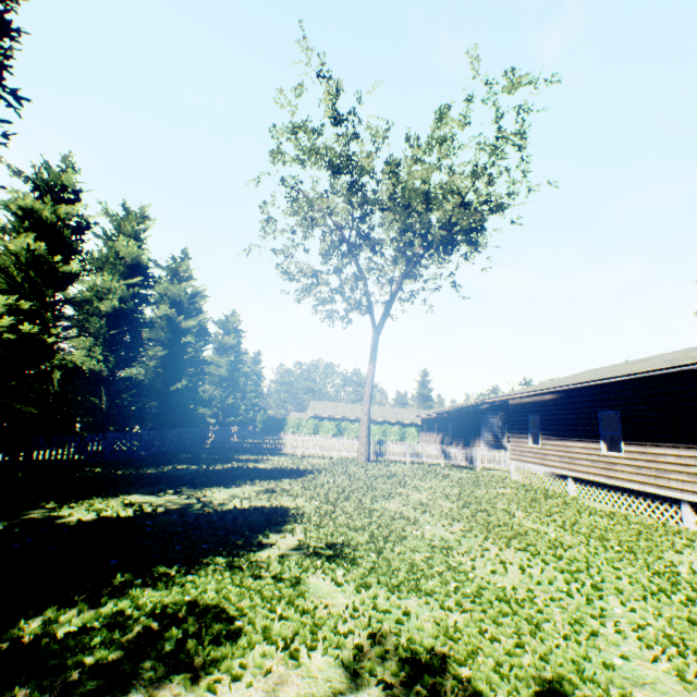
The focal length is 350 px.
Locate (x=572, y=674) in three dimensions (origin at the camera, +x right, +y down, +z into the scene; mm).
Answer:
(2087, 3042, 3250)

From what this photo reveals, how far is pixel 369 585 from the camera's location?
482cm

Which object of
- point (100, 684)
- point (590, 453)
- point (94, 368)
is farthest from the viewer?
point (94, 368)

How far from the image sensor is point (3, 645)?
9.87 ft

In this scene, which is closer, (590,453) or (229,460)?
(590,453)

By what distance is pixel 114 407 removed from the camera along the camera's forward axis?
16812 mm

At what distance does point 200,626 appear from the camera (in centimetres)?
358

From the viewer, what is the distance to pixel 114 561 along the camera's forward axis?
477cm

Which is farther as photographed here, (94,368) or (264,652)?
(94,368)

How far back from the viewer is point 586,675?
3246mm

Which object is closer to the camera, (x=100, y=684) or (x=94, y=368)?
(x=100, y=684)

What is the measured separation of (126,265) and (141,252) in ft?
3.56

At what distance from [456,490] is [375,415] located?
39.6 metres

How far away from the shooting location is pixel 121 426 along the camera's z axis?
1599 centimetres

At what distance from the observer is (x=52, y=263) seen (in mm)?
11961

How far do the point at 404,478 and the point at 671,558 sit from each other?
9.70 metres

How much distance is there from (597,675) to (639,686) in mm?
340

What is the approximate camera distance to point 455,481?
16.0 meters

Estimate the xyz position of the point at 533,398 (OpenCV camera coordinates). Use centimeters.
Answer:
(959, 257, 1811)

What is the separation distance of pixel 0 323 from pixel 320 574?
12008 mm

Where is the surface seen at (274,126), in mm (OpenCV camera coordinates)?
(-4647, -14010, 22031)

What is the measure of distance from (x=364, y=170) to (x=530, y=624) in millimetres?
20225

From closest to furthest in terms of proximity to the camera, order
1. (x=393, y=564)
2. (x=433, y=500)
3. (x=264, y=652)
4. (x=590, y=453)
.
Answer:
1. (x=264, y=652)
2. (x=393, y=564)
3. (x=433, y=500)
4. (x=590, y=453)
